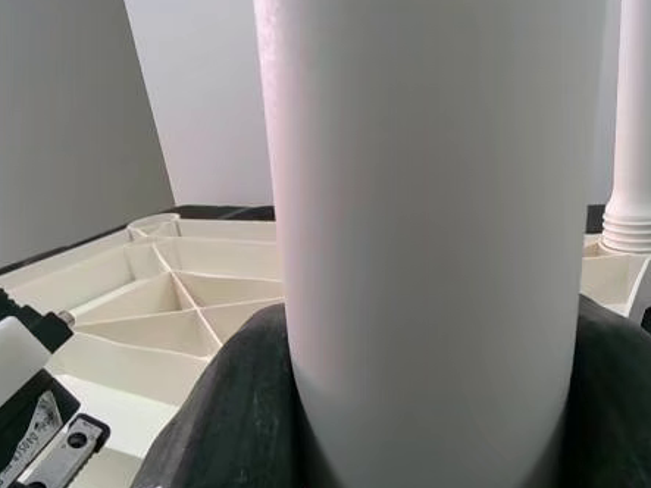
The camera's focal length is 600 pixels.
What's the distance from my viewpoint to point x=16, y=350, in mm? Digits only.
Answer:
126
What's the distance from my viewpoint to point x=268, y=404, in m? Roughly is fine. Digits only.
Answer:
0.06
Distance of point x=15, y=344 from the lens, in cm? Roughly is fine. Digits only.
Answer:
13
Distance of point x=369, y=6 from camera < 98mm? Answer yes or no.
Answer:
Yes.
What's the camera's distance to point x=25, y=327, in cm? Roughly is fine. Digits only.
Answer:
14
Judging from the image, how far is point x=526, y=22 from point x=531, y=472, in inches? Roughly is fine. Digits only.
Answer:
2
